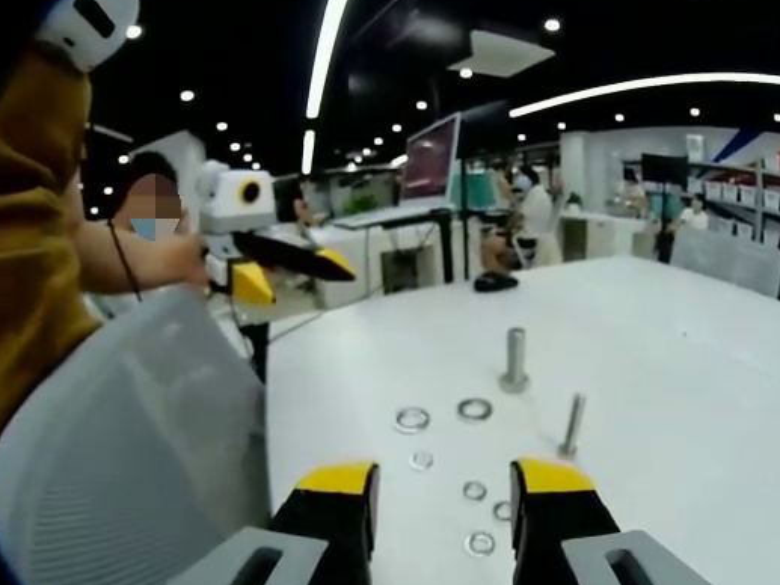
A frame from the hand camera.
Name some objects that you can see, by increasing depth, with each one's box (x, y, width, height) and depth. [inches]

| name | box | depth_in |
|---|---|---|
| metal washer | [465, 531, 30, 25] | 6.6 |
| metal bolt | [558, 394, 27, 64] | 9.0 |
| metal washer | [395, 407, 35, 27] | 11.8 |
| metal washer | [457, 398, 36, 24] | 12.1 |
| metal bolt | [499, 327, 31, 67] | 12.8 |
| black computer mouse | [474, 273, 45, 19] | 25.8 |
| computer monitor | [400, 113, 62, 94] | 32.2 |

